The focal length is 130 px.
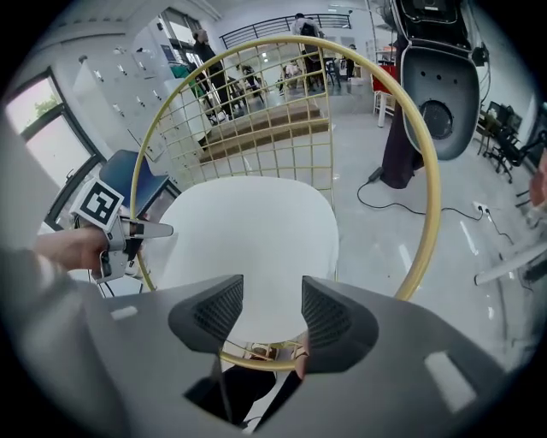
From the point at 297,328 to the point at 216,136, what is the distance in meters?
2.303

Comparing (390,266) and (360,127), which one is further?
(360,127)

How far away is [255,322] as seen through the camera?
135 millimetres

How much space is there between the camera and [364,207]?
2.178 ft

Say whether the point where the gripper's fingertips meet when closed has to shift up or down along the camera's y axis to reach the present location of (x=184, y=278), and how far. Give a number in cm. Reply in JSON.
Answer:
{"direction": "down", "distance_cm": 6.2}

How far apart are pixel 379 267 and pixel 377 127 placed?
1699 millimetres

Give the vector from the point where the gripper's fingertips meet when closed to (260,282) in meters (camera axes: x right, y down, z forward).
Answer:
(-0.011, 0.039, 0.059)

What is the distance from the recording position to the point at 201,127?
1.585 meters

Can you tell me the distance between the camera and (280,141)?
1389 mm

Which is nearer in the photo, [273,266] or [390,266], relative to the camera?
[273,266]

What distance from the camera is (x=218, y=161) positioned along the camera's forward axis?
1554 mm

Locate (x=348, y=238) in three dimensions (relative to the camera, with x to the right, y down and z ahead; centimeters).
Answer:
(38.0, 11.3, 59.9)

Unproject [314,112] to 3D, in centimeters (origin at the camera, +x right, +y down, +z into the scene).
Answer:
(52.7, -134.6, 137.3)

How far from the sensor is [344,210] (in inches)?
27.26

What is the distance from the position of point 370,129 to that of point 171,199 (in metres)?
2.474

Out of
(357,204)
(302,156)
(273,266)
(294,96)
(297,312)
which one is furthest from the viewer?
(294,96)

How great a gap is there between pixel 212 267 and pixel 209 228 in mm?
77

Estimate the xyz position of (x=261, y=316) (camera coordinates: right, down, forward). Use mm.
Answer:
(-15, 127, 139)

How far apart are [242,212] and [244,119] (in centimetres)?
212.8

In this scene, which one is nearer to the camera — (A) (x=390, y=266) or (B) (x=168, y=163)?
(A) (x=390, y=266)

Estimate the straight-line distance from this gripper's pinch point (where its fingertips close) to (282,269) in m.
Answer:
0.065

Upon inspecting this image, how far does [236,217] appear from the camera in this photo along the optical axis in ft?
0.772

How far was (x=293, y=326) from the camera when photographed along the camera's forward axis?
0.123 metres

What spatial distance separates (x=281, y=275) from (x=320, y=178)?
869mm

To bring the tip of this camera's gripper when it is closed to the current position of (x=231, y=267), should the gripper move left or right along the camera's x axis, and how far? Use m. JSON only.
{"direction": "left", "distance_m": 0.061}

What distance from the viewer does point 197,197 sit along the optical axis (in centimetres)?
28.4

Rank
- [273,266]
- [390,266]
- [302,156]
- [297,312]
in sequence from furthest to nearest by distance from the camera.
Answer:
1. [302,156]
2. [390,266]
3. [273,266]
4. [297,312]
